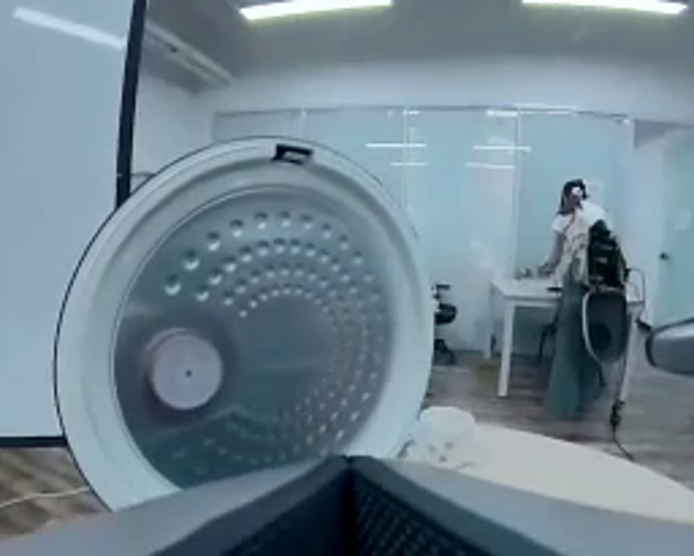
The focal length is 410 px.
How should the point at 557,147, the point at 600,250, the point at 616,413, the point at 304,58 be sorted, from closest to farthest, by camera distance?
the point at 600,250
the point at 616,413
the point at 557,147
the point at 304,58

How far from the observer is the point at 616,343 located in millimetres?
2108

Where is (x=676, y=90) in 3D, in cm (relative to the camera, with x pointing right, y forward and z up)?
(327.3, 316.9, 181.6)

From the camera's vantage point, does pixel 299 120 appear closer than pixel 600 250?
No

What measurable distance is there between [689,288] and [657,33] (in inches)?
106.80

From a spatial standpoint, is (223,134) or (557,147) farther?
(223,134)

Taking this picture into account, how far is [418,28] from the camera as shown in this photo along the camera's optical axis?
12.076ft

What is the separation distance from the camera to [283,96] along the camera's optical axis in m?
4.095

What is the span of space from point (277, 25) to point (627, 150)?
3860 millimetres

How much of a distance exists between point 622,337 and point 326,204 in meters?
2.459

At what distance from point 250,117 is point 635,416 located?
14.606 ft

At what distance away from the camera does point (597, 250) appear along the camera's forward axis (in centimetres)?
213.0

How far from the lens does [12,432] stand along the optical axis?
1.652 ft

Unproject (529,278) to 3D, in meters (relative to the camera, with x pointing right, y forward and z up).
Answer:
(1.484, 3.155, -0.009)

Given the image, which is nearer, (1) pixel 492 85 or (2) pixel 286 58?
(1) pixel 492 85

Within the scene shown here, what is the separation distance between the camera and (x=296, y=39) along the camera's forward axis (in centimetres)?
398.1

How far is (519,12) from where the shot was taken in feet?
11.219

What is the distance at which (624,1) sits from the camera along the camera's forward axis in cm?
220.3

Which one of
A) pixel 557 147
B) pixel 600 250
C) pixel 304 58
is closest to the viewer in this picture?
pixel 600 250

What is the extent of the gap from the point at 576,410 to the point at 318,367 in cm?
274.4

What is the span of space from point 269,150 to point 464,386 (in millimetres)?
3052

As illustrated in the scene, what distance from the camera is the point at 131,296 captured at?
19.4cm

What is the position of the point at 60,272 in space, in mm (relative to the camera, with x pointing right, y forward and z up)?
(-404, 508, 4)
